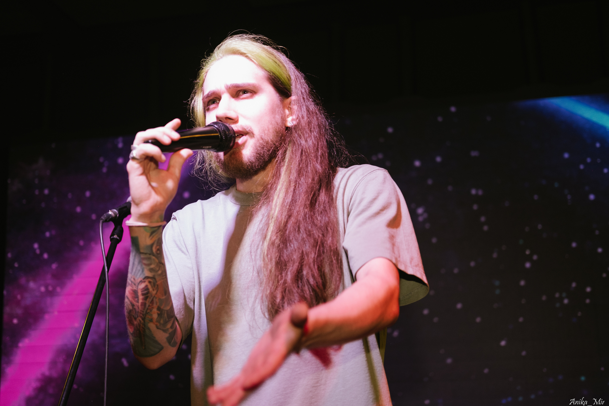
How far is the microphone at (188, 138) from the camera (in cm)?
144.0
